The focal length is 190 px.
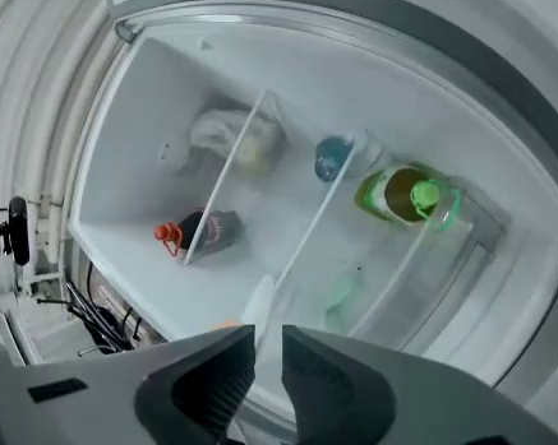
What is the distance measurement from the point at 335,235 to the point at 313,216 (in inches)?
3.53

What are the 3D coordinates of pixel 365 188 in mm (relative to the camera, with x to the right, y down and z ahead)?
(190, -77, 406)

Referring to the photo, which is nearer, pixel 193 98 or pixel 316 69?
pixel 316 69

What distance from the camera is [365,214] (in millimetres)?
557

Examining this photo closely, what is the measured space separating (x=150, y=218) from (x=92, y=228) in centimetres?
17.7

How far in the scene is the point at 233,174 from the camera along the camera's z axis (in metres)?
0.65

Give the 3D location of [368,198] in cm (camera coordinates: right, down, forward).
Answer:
(17.9, -5.0, 37.1)

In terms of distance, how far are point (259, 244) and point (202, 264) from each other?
9.51 inches

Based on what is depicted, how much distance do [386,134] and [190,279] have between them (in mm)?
451

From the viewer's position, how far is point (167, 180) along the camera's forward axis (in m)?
0.49

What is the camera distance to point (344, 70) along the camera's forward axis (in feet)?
0.65

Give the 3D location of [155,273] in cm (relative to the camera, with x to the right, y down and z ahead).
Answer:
(-23.8, 9.6, 32.2)

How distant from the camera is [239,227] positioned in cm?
63.5

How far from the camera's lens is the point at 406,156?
11.93 inches

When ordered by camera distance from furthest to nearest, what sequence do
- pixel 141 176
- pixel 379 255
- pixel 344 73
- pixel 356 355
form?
1. pixel 379 255
2. pixel 141 176
3. pixel 344 73
4. pixel 356 355

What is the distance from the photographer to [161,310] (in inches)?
10.01

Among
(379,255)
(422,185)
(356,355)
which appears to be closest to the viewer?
(356,355)

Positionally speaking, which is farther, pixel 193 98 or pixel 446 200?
pixel 193 98

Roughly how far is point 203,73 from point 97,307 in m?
0.85

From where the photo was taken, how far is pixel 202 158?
0.56m

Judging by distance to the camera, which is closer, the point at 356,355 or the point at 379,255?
the point at 356,355

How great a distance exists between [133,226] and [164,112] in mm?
288

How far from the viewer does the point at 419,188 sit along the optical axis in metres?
0.25
